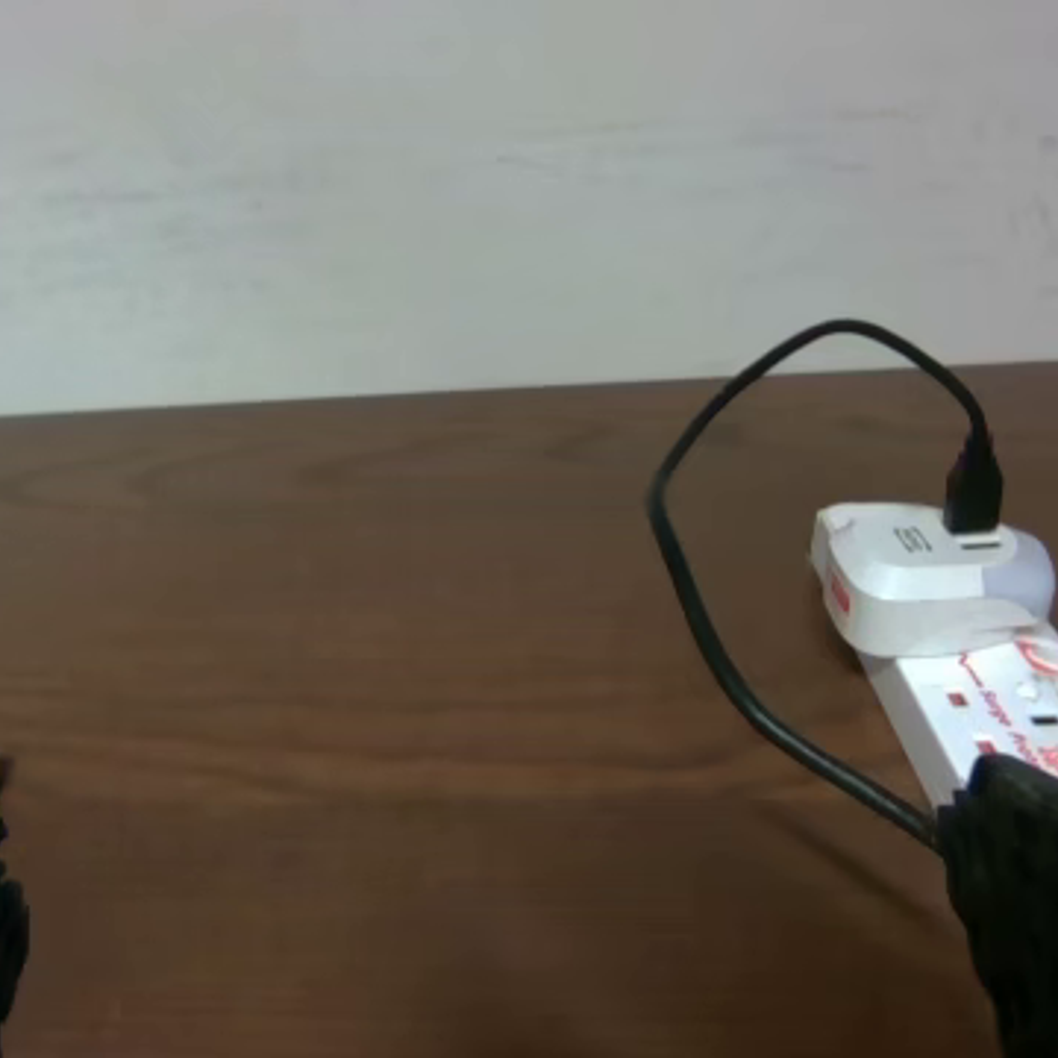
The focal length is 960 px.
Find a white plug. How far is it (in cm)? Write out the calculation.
Location: (930, 592)
Endpoints: (933, 509), (933, 653)
Size in the image = 653 − 509 = 144 px
Physical size ≈ 5.1 cm
Depth = focal length × physical size ÷ size in the image = 960 × 5.1 ÷ 144 = 34.0 cm
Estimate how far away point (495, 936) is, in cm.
27.4
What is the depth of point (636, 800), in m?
0.313
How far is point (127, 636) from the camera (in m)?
0.415
